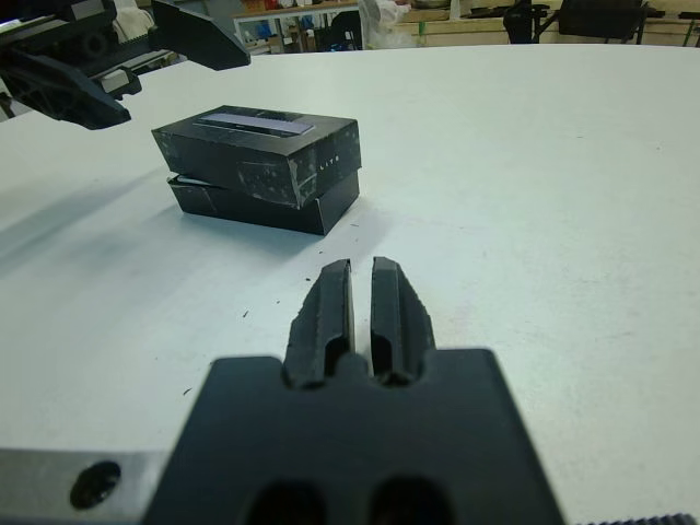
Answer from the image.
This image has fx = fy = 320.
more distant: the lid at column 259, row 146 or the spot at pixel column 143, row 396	the lid at column 259, row 146
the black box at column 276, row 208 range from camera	18.0 centimetres
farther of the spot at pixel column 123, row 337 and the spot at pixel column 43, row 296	the spot at pixel column 43, row 296
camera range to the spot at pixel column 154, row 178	26.5 centimetres
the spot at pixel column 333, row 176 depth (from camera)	17.4 centimetres
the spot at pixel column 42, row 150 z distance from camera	36.9 centimetres
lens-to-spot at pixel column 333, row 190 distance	17.7 centimetres
